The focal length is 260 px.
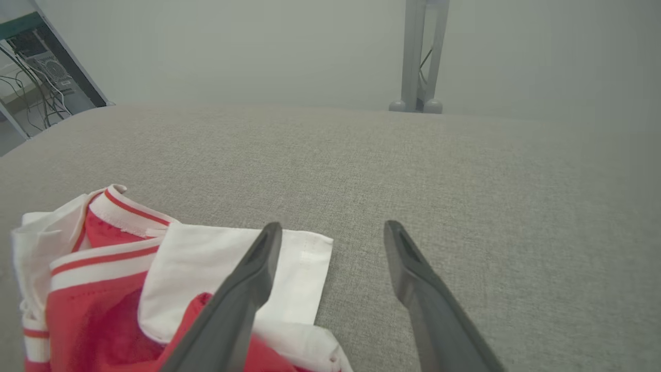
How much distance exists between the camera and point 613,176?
0.195 metres

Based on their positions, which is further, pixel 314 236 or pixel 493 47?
pixel 493 47

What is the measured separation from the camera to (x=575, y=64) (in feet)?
1.357

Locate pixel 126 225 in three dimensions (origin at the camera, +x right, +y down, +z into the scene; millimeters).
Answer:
(-137, 27, 169)

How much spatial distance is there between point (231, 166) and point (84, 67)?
92.6 cm

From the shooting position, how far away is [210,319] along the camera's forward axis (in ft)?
0.203

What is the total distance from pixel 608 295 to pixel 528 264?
1.58 inches

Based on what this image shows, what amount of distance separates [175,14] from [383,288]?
2.376 feet

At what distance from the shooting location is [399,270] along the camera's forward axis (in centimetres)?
8.4

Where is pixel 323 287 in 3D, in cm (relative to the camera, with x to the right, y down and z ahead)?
(-0.4, 6.0, 15.2)

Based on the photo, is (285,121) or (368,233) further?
(285,121)

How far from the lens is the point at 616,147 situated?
0.223 meters

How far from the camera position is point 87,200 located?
0.567 ft

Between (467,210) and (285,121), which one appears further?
(285,121)

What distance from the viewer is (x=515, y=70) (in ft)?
1.501

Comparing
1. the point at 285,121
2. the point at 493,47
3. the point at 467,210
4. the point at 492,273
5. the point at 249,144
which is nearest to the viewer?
the point at 492,273

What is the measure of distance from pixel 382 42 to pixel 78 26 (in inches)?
32.65

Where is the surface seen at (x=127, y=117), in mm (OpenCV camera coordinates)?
(-327, -111, 402)

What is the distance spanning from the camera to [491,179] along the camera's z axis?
0.203m

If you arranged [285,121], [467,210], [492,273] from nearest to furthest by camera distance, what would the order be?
[492,273]
[467,210]
[285,121]

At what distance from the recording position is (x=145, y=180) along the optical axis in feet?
0.831

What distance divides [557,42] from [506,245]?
17.90 inches

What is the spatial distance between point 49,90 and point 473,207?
157.4 centimetres
